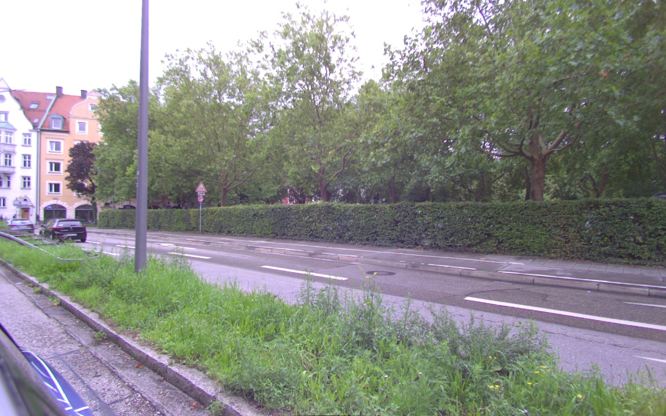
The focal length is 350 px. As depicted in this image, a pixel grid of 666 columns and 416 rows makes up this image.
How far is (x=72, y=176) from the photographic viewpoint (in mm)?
52518

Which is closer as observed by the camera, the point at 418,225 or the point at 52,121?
the point at 418,225

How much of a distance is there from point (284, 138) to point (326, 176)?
12.4 feet

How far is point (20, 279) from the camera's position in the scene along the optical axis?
8.14m

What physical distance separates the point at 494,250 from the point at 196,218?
67.3 feet

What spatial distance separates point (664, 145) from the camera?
36130mm

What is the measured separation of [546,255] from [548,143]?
9.67 meters

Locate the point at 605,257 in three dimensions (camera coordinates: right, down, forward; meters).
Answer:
(8.08, 1.43, 10.08)

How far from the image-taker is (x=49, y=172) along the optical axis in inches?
2337

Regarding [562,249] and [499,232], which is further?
[499,232]

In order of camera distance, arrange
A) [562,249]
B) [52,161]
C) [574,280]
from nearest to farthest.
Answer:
[574,280]
[562,249]
[52,161]

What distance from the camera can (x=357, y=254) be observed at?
41.0 feet

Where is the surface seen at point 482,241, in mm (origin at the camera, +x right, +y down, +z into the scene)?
(5679, 1251, 12709)

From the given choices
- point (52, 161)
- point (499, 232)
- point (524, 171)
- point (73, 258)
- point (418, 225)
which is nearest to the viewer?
point (73, 258)

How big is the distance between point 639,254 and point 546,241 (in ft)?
7.28

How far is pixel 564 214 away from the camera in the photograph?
34.9 feet

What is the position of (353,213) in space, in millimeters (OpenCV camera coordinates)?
(1178, 272, 16007)

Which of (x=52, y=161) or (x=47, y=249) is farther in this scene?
(x=52, y=161)

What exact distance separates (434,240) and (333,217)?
520 cm

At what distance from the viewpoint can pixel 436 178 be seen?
35.5m

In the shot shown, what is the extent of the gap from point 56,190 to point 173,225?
51575 millimetres

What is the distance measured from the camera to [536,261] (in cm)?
1066

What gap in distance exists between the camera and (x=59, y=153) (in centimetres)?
6011
